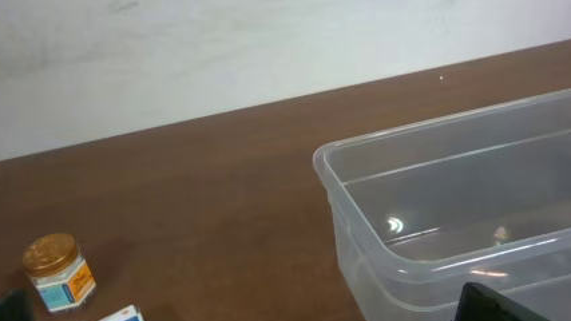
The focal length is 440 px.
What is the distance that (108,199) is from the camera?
455mm

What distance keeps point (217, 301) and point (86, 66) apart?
376 mm

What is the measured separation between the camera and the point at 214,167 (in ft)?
1.603

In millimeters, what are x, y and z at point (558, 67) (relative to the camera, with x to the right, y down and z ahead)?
(377, -129, 629)

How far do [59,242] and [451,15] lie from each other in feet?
1.945

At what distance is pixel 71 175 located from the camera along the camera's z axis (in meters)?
0.508

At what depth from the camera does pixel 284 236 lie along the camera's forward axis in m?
0.377

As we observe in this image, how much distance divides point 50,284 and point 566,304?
0.326 metres

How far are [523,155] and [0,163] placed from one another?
0.609 metres

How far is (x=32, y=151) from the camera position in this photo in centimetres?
57.1

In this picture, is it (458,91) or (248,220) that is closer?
(248,220)

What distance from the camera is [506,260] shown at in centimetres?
20.9

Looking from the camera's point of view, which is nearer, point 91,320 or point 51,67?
point 91,320

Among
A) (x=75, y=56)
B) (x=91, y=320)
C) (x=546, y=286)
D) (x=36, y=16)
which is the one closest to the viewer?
(x=546, y=286)

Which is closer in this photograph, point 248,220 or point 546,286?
point 546,286

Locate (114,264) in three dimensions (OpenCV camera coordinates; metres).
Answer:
(-0.149, 0.090, 0.366)

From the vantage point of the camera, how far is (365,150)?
1.013 feet

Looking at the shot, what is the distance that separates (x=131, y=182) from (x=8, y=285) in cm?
16.4

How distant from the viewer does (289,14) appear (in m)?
0.579

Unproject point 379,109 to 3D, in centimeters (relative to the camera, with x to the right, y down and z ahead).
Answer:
(12.0, -6.7, 57.4)

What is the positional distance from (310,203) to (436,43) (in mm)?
383

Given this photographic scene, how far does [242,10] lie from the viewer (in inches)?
22.07

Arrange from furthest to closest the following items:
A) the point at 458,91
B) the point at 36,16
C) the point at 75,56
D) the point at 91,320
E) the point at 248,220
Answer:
the point at 458,91 > the point at 75,56 > the point at 36,16 > the point at 248,220 > the point at 91,320
